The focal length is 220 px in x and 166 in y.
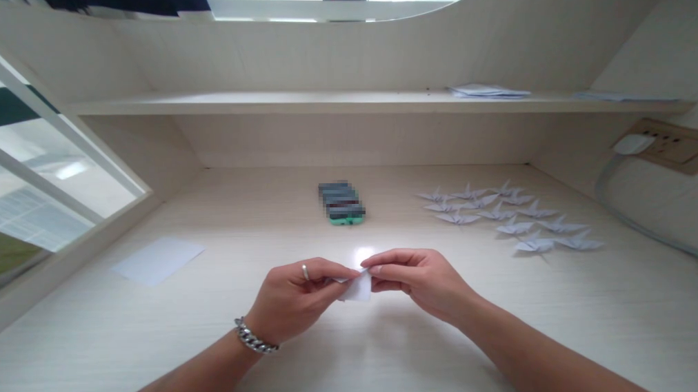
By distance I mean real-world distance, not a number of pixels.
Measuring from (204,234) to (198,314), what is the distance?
0.622 feet

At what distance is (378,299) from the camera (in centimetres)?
26.8

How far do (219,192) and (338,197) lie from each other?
0.39 m

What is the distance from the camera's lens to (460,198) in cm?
48.8

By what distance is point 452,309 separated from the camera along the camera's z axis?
188mm

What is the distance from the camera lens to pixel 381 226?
0.41 meters

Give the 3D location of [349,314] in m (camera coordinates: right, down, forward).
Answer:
(0.000, 0.198, 0.248)

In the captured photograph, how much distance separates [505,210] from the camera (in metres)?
0.43

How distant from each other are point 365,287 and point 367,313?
72 millimetres

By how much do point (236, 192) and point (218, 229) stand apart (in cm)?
24.4

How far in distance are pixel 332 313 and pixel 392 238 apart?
0.621ft

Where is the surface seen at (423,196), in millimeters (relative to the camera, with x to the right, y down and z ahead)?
(170, 2, 499)

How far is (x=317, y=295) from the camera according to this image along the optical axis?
18.7 cm

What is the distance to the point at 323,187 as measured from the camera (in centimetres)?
48.6

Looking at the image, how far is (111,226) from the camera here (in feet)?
1.23

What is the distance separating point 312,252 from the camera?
352 millimetres

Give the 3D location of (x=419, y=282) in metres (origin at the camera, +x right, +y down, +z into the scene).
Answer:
(0.068, 0.112, 0.197)
